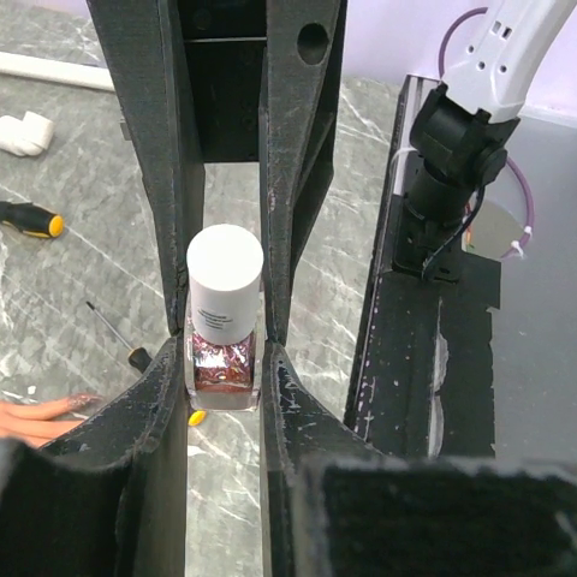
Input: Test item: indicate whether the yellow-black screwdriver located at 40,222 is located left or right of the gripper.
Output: The yellow-black screwdriver located at 40,222? left.
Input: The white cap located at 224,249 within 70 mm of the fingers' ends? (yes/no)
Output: Yes.
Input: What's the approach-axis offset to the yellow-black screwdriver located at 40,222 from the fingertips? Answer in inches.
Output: 11.3 in ahead.
